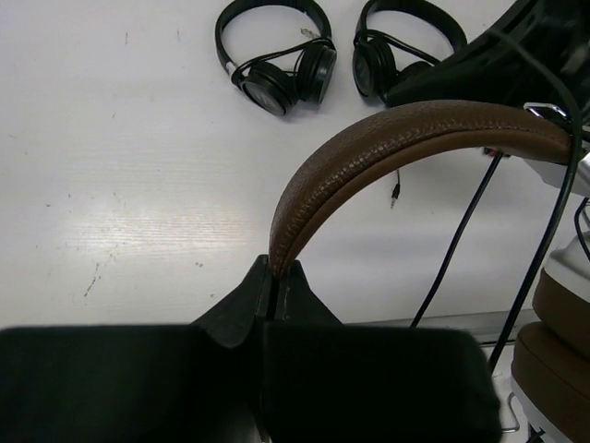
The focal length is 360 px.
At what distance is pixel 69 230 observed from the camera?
424 mm

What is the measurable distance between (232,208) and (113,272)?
6.28 inches

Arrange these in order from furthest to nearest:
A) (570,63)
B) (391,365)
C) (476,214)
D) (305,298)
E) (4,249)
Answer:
(476,214) > (4,249) > (570,63) > (305,298) > (391,365)

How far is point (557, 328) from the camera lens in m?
0.16

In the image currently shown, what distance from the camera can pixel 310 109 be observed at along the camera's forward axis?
1.575 feet

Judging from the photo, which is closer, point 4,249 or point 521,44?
point 521,44

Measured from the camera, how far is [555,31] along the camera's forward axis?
192 millimetres

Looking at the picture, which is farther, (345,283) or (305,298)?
(345,283)

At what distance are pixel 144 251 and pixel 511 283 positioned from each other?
0.48 metres

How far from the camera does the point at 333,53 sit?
0.43m

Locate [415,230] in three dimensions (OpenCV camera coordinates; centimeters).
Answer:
(16.1, 1.2, 48.2)

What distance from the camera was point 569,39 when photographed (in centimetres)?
19.2

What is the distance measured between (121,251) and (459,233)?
1.412 ft

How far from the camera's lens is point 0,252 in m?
0.41

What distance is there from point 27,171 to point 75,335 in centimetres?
49.6

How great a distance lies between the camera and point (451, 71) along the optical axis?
25.0cm

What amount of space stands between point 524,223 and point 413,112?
1.603 ft

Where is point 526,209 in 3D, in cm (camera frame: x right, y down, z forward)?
(32.6, -1.6, 50.6)

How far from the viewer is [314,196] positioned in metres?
0.11

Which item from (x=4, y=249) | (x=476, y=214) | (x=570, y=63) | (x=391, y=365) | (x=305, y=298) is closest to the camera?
(x=391, y=365)

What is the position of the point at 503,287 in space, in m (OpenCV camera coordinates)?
(0.285, 0.090, 0.490)

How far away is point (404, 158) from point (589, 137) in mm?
65

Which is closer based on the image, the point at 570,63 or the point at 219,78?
the point at 570,63
